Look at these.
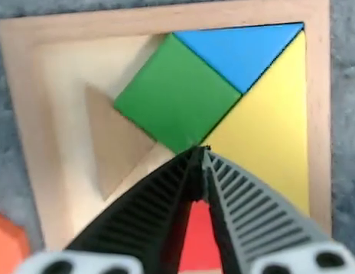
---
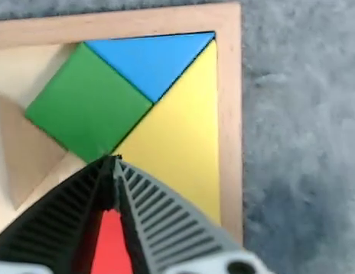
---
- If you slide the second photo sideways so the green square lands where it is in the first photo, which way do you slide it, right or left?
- Right
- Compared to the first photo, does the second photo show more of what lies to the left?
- No
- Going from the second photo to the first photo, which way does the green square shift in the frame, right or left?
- Right
